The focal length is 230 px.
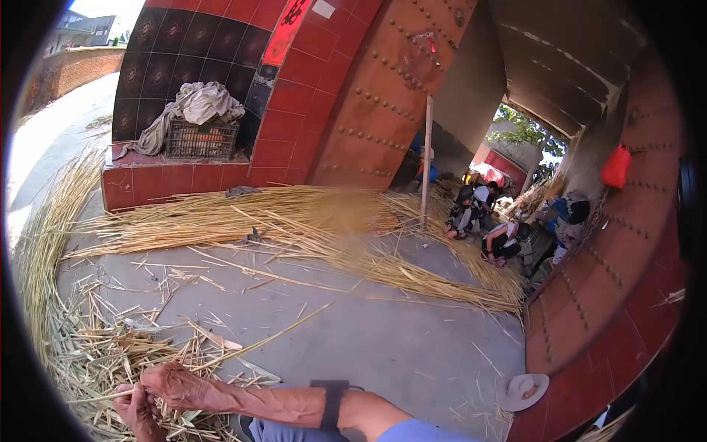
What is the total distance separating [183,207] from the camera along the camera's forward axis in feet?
3.23

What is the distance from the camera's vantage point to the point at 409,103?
1811mm

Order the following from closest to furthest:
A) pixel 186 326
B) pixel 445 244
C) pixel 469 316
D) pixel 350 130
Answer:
pixel 186 326 < pixel 469 316 < pixel 350 130 < pixel 445 244

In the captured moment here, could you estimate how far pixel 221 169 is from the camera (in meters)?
1.14

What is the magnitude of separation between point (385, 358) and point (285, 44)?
1.64m

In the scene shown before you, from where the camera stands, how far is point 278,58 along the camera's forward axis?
1.01 meters

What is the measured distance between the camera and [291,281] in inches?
39.56

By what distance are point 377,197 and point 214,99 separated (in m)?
1.55

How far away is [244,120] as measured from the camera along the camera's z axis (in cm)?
127.6

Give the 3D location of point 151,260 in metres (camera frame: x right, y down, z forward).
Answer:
(-0.902, 0.231, 0.713)

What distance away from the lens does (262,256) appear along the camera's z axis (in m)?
1.07

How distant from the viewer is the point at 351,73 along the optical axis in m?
1.34

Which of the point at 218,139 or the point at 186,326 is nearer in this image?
the point at 186,326

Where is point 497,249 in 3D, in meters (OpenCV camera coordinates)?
(1.440, 0.388, 1.847)

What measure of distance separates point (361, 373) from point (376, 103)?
1.74 meters

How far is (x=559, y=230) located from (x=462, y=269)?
42.32 inches

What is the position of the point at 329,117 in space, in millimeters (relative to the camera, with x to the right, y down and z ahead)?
(-138, -639, 1478)

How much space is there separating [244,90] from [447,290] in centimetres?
187.2

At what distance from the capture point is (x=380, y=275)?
1.27 meters

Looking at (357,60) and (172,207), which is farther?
(357,60)

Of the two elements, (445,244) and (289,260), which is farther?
(445,244)

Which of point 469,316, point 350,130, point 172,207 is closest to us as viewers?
point 172,207

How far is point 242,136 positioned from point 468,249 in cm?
214.8
